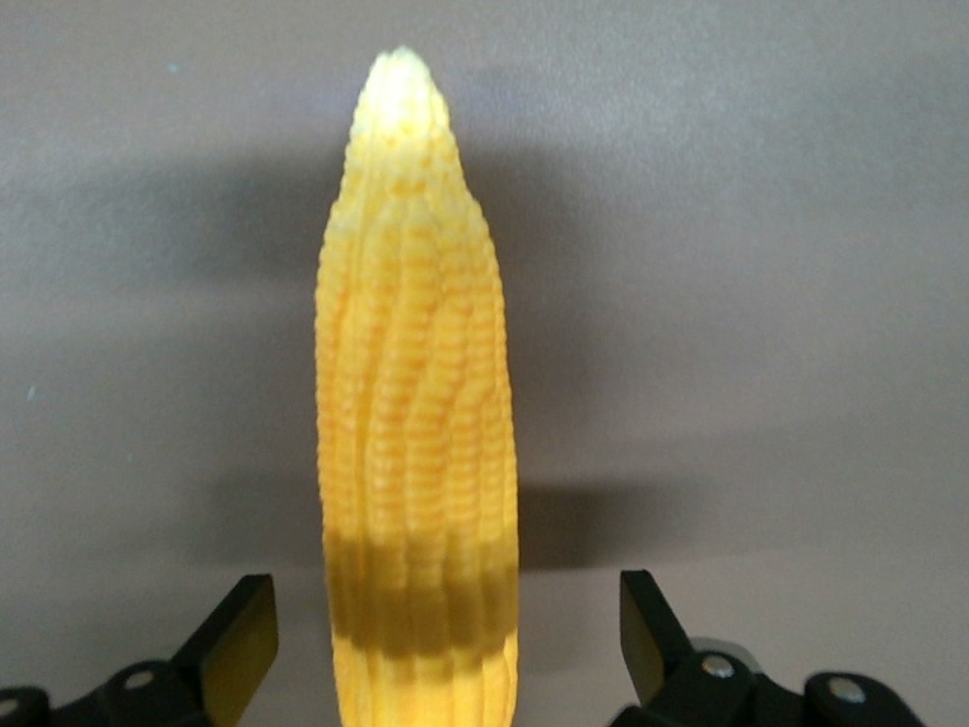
The gap from the gripper tips to the corn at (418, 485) is around 4.7 centimetres.
